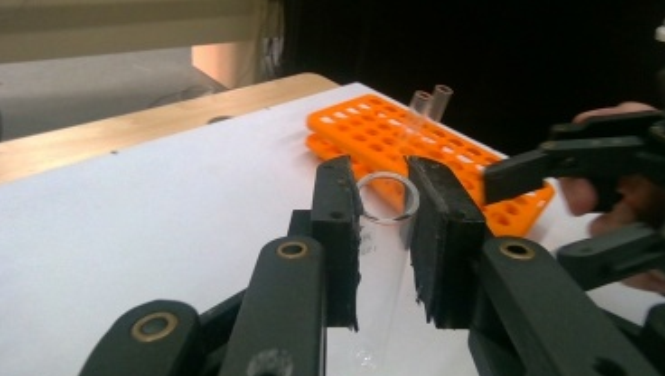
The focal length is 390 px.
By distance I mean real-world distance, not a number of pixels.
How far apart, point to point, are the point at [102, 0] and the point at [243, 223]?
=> 55.5 in
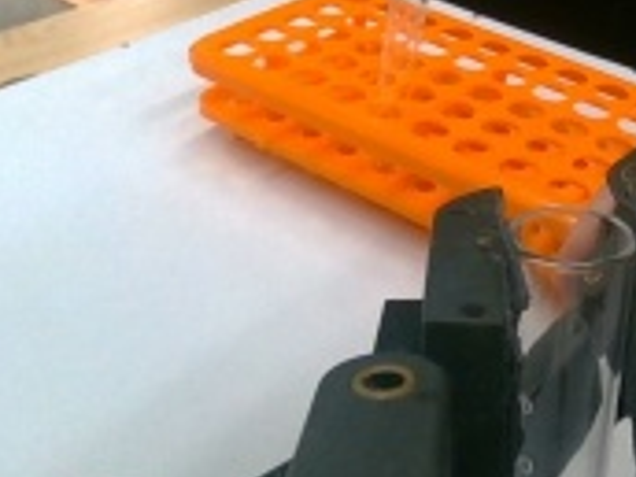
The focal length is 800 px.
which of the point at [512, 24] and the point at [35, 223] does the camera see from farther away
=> The farther one is the point at [512, 24].
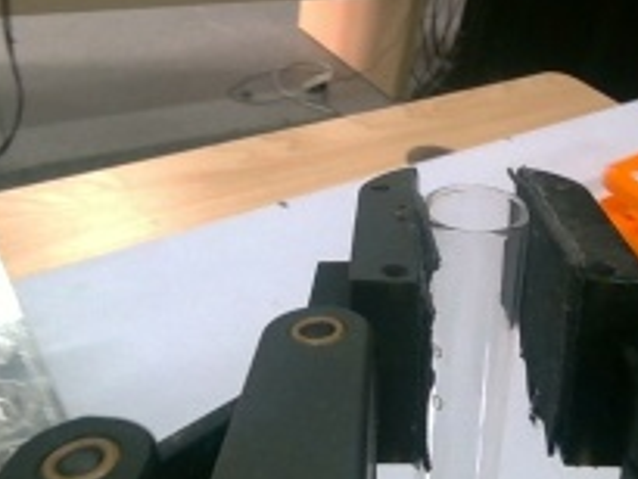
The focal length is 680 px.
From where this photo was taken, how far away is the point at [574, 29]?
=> It's roughly 55.1 in from the lens.
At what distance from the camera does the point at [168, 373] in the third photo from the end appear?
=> Looks like 2.0 in.
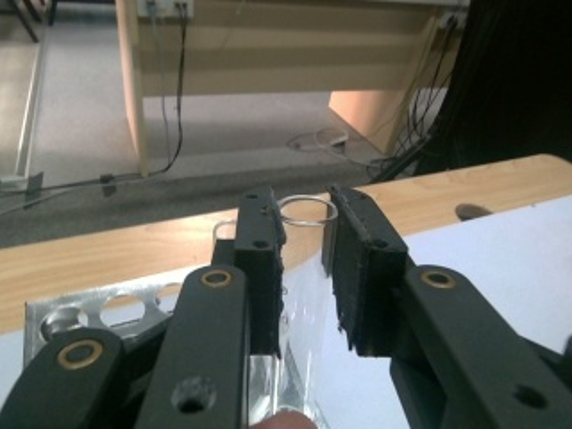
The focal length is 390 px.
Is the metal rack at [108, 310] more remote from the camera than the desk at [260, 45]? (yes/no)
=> No.
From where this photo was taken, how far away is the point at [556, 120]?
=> The camera is 47.5 in from the point at [556, 120].
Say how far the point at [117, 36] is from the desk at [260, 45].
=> They're about 86.0 in apart.
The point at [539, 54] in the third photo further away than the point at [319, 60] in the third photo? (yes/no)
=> No.
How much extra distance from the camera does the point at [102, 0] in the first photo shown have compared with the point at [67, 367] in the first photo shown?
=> Something like 44.3 in.
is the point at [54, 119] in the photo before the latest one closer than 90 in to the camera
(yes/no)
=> Yes.
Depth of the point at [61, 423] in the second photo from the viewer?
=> It's roughly 11.0 in from the lens.
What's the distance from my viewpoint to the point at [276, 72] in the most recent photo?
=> Somewhere near 59.4 in.
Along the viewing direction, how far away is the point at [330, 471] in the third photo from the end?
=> It's 2.5 in away.
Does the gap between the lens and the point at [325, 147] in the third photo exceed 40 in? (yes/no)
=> No.
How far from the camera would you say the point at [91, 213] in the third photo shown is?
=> It's roughly 16.2 in from the lens.
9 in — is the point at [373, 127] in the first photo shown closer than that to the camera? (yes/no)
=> No.
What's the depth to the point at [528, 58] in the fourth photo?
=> 48.6 in.
